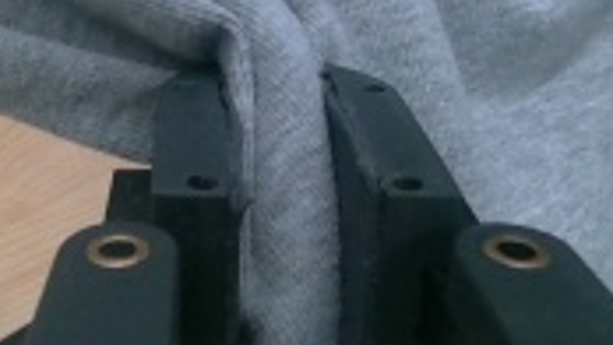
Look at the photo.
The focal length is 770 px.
Does the camera see the spot at pixel 209,315 from a shorter distance than the spot at pixel 315,26? Write 1 for yes and 0 for no.

1

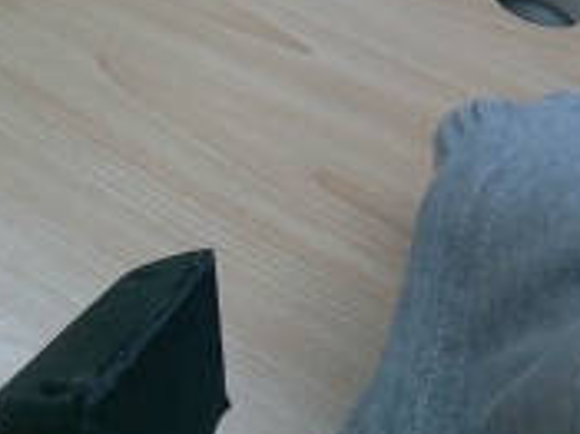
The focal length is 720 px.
Does the camera see the spot at pixel 183,217 from a shorter distance than the spot at pixel 419,57? Write 1 for yes and 0 for no.

1

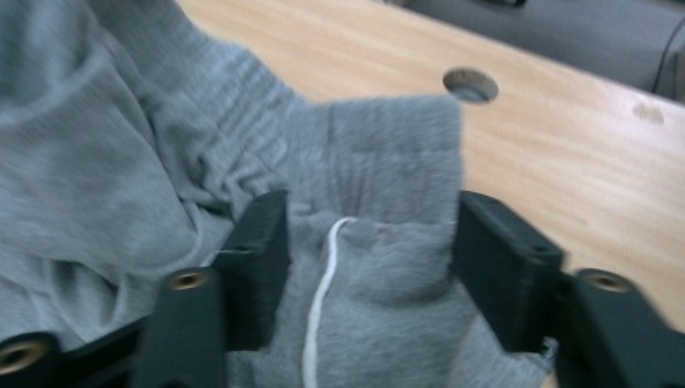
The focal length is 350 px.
Does the camera see the spot at pixel 571,359 from a shorter distance than the spot at pixel 165,212? Write 1 for yes and 0 for no.

1

